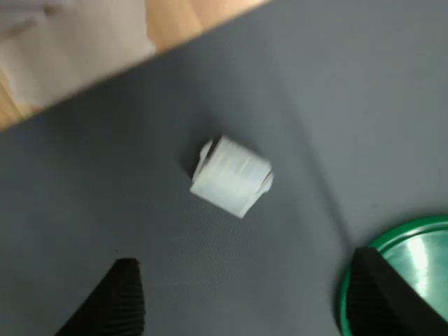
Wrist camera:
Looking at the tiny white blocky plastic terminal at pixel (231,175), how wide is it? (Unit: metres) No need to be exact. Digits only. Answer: 0.03
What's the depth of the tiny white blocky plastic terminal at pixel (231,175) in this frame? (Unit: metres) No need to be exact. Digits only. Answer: 0.16
